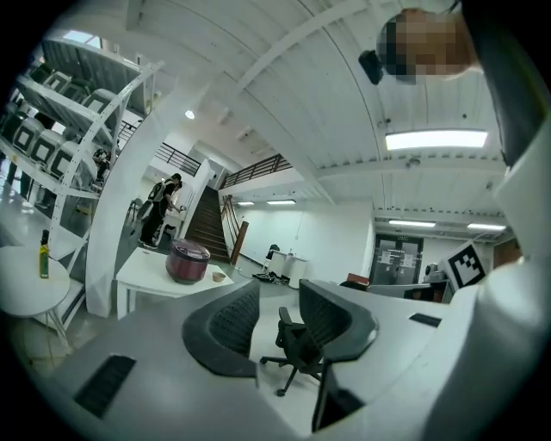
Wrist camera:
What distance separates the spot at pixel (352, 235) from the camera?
2.88 m.
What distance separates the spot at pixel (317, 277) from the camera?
3.05 m.
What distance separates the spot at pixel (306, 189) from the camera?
3.60 m.
